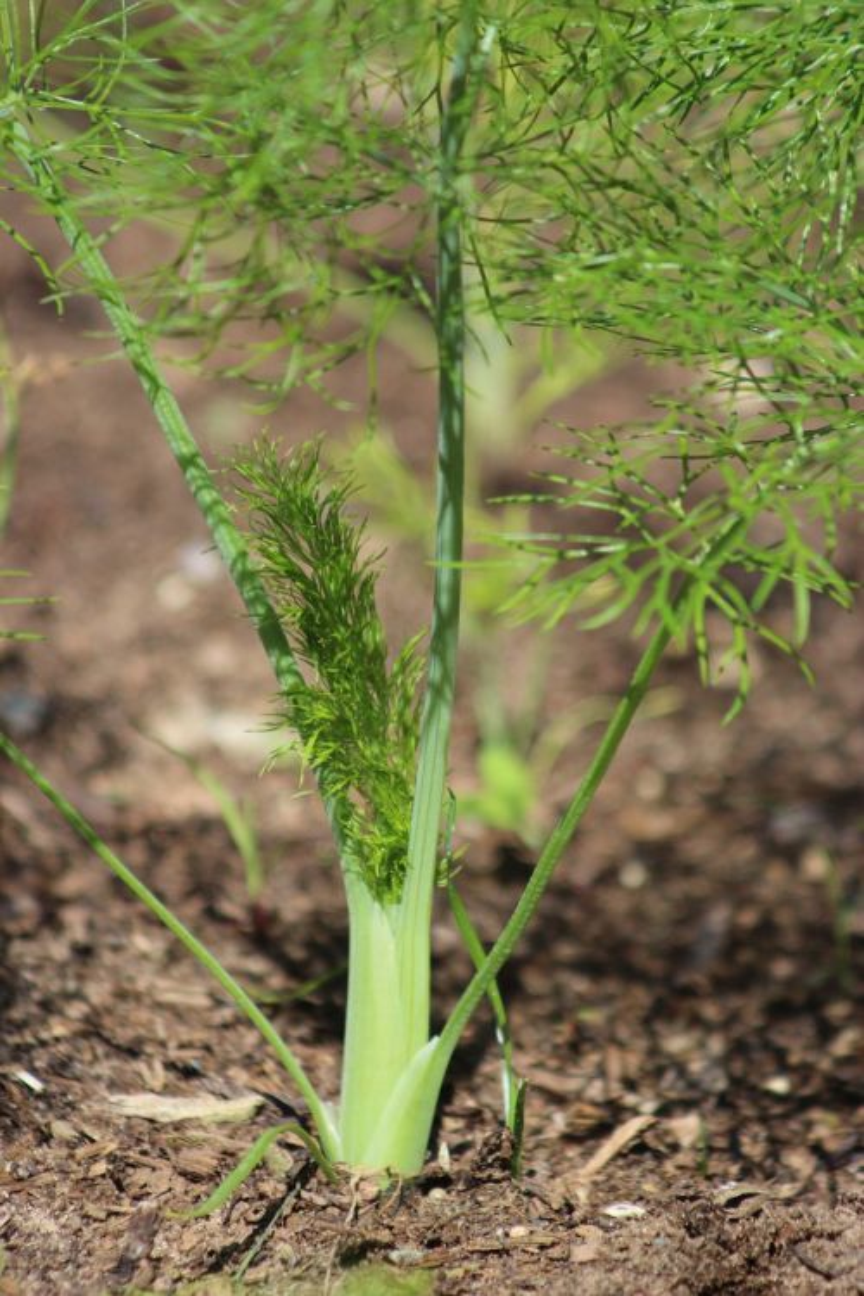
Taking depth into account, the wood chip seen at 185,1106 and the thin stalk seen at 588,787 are 15.3cm apart.
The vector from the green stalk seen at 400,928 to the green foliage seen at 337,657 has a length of 6.8cm.
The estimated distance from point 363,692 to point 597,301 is 11.5cm.
